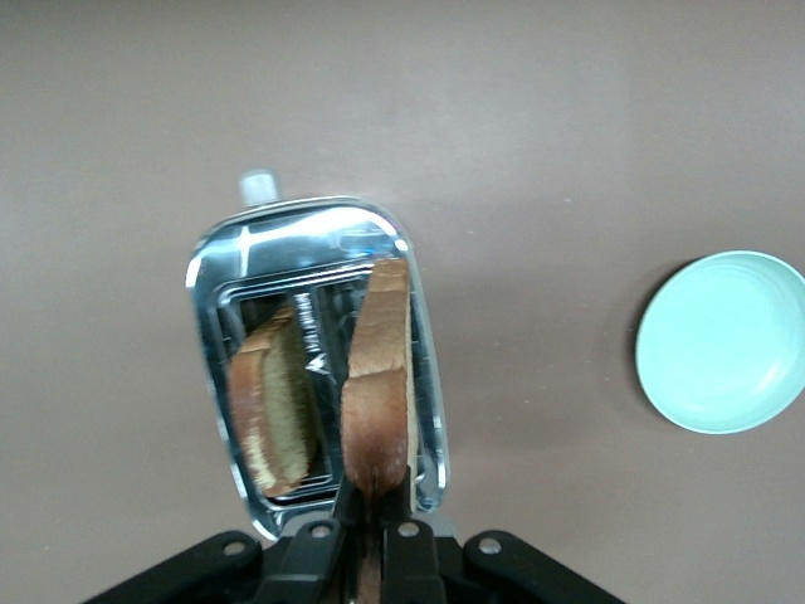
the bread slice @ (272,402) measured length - 0.107 metres
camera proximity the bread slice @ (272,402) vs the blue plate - the bread slice
